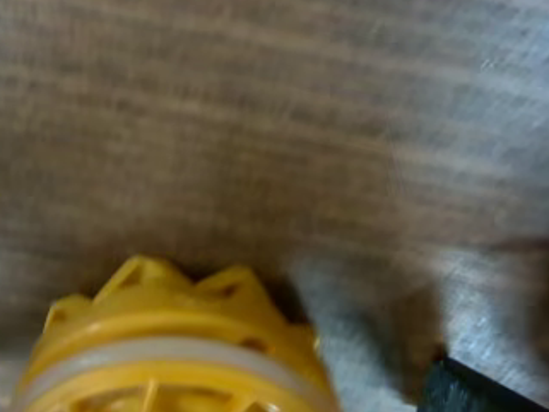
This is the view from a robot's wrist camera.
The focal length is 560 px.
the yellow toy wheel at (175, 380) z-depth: 6.7cm
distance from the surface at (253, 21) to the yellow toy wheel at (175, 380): 4.5cm
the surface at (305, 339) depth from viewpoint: 8.9cm
